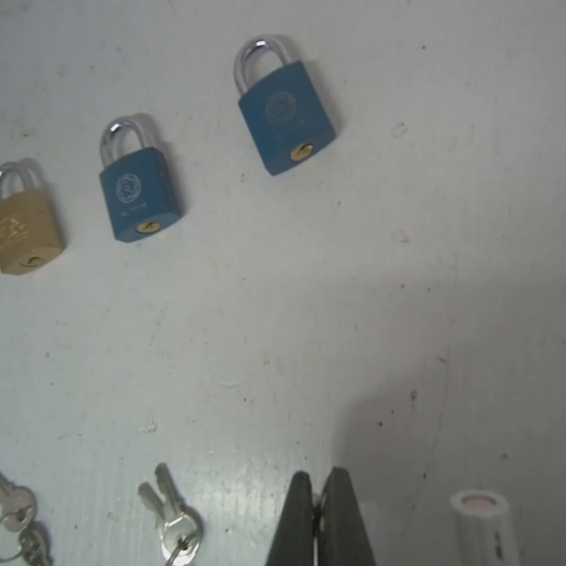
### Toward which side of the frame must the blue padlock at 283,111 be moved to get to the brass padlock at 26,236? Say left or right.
left

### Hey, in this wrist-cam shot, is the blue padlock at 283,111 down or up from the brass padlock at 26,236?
up

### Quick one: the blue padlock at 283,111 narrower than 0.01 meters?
no

